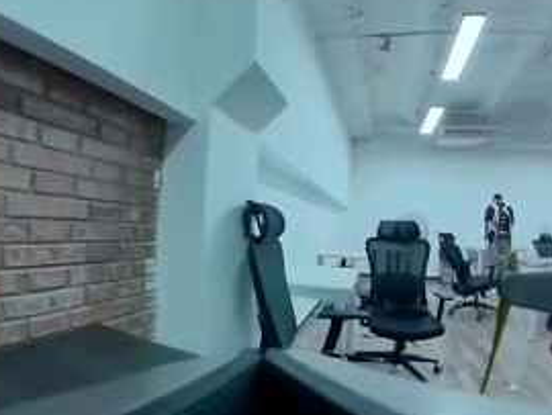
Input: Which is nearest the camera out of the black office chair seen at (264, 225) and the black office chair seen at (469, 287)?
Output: the black office chair seen at (264, 225)
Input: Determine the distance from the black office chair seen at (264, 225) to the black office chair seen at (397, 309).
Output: 1484 millimeters
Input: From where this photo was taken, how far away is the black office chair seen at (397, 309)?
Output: 2003 millimeters
